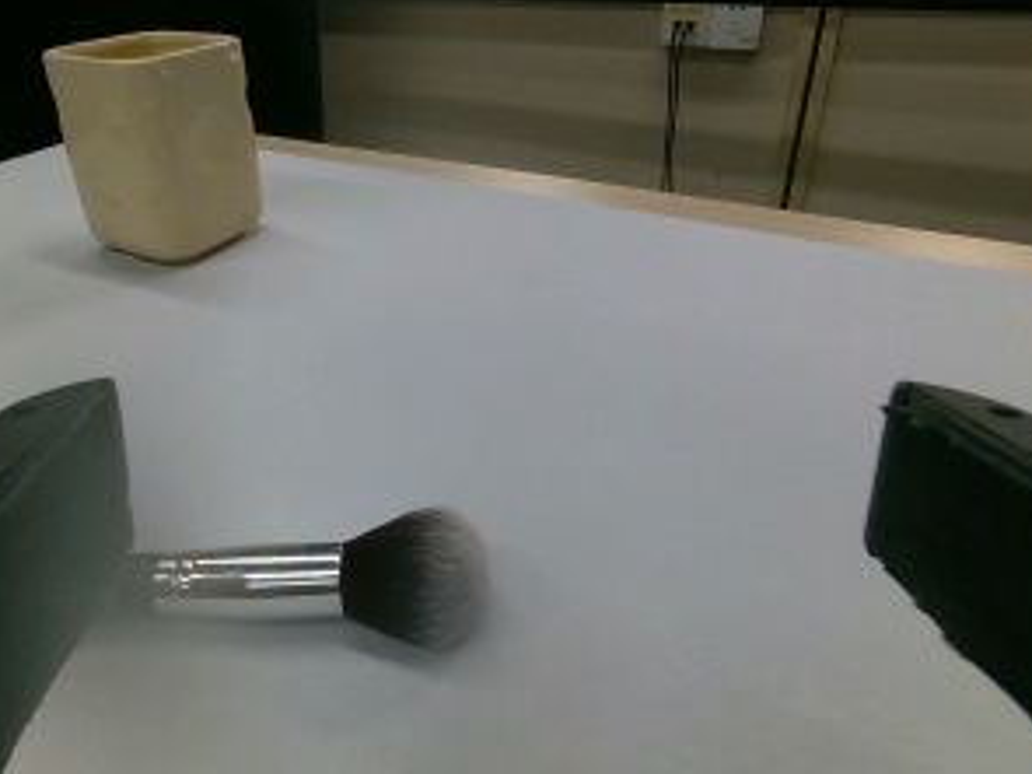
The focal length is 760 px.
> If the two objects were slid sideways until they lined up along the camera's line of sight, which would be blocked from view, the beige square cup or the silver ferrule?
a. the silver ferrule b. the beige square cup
b. the beige square cup
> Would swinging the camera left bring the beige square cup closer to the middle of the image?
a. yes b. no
a. yes
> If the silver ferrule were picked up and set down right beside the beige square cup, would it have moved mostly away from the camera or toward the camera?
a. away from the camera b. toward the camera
a. away from the camera
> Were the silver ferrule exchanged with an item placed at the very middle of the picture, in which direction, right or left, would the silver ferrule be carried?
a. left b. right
b. right
